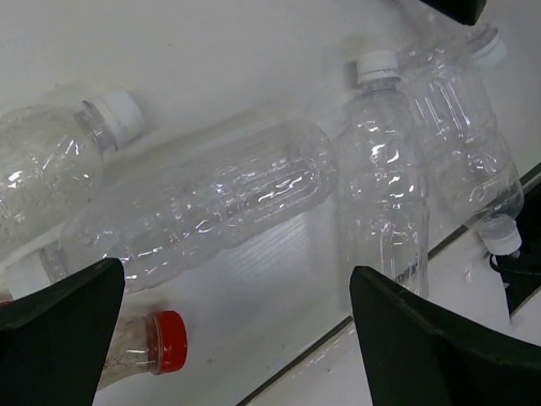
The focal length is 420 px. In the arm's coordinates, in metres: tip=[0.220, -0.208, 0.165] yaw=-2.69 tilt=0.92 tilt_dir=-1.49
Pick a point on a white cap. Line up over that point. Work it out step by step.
White cap: at (121, 115)
Where the gripper would land: (147, 238)
Error right in the image ≈ -0.022 m
Error up in the image ≈ 0.073 m
Image right, in the arm's axes = (cos(yaw), sin(yaw)) = (cos(-2.69), sin(-2.69)) = (-0.900, -0.436)
Image up, in the arm's axes = (-sin(yaw), cos(yaw)) = (0.436, -0.900)
Move = error right × image right + error up × image up = -0.022 × (-0.900, -0.436) + 0.073 × (0.436, -0.900) = (0.052, -0.056) m
Target = tip + move = (0.220, -0.208) + (0.052, -0.056) = (0.272, -0.264) m
Distance to move = √(0.052² + (-0.056)²) = 0.076 m
Lined up already (within 0.02 m)? 0.076 ≥ 0.02, so no
